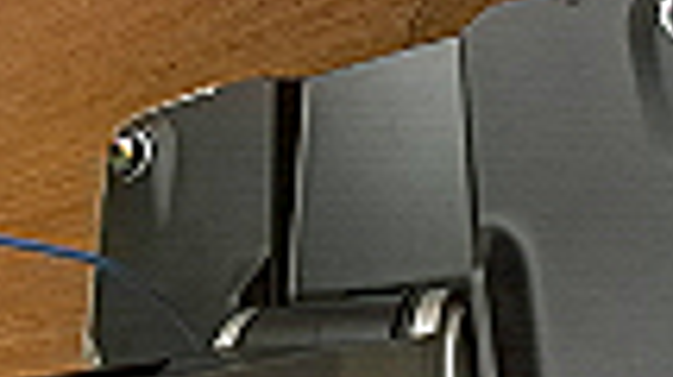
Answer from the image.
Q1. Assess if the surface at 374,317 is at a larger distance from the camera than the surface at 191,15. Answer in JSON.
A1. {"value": false}

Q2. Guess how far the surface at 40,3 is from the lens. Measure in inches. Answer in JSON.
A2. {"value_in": 40.7}

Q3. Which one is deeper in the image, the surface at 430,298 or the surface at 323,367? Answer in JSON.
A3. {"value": "surface at 430,298"}

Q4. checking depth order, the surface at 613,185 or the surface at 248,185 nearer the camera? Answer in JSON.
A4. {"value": "surface at 613,185"}

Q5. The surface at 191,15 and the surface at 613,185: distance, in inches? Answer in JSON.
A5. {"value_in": 28.0}

